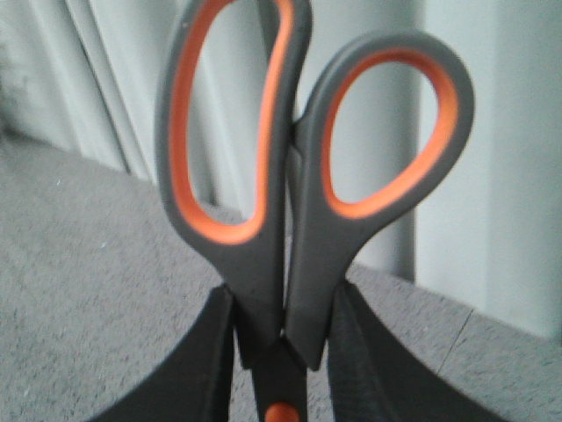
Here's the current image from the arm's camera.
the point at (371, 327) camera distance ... 8.8cm
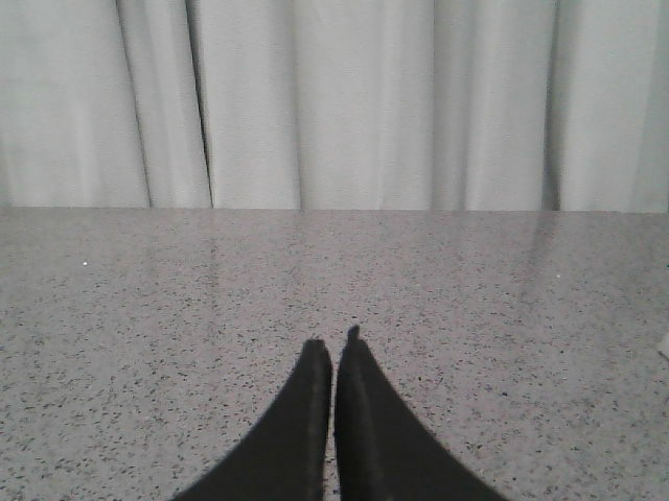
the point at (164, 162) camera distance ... 60.0cm
